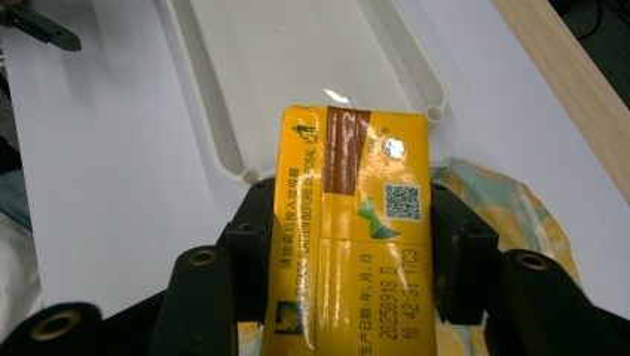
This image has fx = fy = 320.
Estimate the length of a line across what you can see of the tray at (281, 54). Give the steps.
Real size: about 20.7 cm
Edge pixels: (195, 96), (412, 30)
Size in the image = sqrt((412 - 195)^2 + (96 - 30)^2) = 227 px
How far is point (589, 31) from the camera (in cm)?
135.8
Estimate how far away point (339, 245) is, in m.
0.083
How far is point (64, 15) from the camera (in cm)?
33.9
